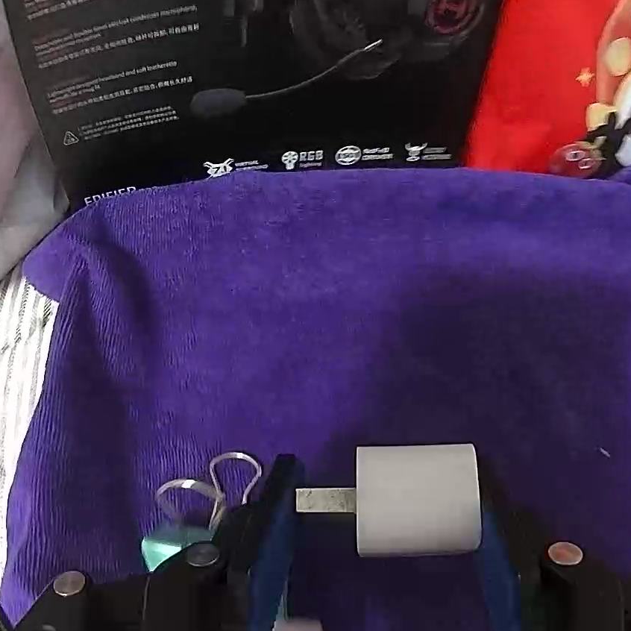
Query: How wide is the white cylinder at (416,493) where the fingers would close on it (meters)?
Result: 0.028 m
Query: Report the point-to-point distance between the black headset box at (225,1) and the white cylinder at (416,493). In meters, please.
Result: 0.179 m
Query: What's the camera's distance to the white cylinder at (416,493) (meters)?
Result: 0.099 m
